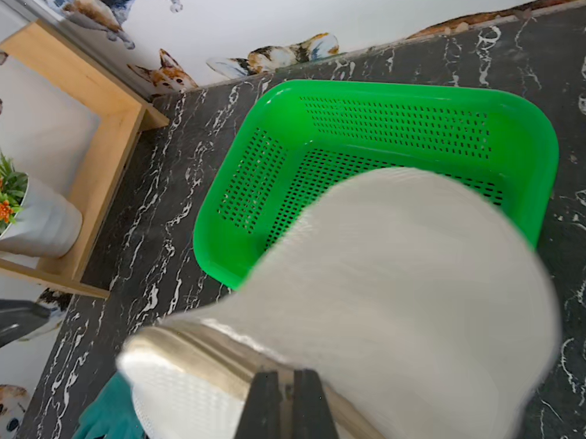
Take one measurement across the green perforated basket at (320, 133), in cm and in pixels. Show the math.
Real span ≈ 40.1 cm
Edge pixels: (208, 192), (557, 142)
Span in pixels = √((557 - 208)² + (192 - 142)²) = 353 px
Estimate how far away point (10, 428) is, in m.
0.756
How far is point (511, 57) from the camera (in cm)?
49.4
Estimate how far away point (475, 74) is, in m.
0.512
